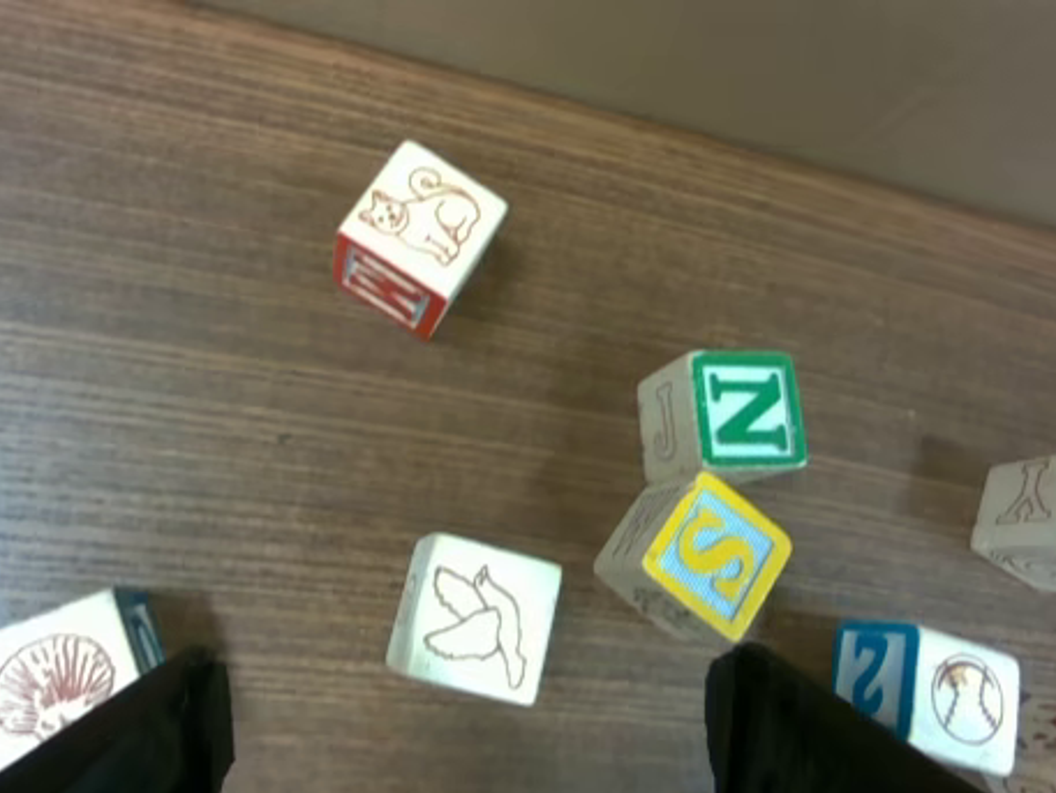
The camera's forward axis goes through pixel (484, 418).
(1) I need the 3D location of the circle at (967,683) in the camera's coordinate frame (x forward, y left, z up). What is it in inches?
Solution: (7.3, -4.7, -2.6)
